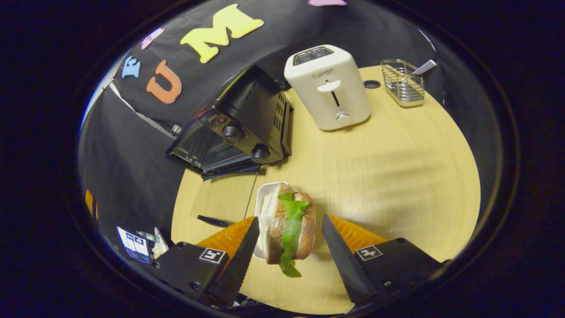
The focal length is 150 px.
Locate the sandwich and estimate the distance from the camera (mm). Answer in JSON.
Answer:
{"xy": [289, 227], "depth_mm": 128}

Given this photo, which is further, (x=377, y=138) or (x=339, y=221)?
(x=377, y=138)

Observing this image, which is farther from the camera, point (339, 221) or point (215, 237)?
point (339, 221)

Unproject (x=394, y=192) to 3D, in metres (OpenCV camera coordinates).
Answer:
(0.176, 0.055, 0.170)

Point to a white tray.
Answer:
(264, 207)

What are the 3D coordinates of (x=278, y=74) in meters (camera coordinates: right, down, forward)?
(-0.022, -0.421, 0.493)

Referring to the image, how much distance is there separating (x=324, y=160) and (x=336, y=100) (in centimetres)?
13.4

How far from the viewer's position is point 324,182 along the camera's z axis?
9.94 inches

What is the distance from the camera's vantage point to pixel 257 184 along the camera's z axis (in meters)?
0.347

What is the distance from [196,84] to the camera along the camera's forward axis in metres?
0.515

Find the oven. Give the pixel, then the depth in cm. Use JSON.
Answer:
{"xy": [238, 127], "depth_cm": 21.7}

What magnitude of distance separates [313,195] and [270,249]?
150mm

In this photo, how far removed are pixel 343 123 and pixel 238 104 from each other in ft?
0.658

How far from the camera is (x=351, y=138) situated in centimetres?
26.6

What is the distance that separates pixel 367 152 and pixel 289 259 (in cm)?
23.4

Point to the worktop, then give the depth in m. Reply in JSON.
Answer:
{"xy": [397, 176], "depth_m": 0.179}

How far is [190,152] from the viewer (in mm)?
402

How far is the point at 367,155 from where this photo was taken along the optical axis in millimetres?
229

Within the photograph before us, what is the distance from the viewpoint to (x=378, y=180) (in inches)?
7.70

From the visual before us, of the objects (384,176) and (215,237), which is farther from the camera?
(384,176)

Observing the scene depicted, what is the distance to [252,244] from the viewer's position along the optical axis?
11.1cm
